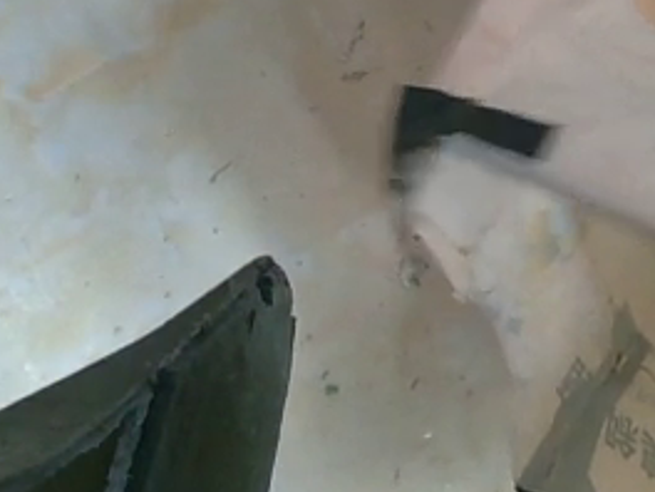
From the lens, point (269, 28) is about 22.8 cm away.
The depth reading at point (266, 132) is 23.6 cm.
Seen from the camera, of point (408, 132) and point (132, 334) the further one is point (132, 334).
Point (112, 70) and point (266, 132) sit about 3.8 cm from each other.
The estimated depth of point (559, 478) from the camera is 20.0 cm.
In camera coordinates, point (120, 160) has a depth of 22.3 cm.
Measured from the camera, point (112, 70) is 21.7 cm away.
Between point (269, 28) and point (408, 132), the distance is 6.6 cm.
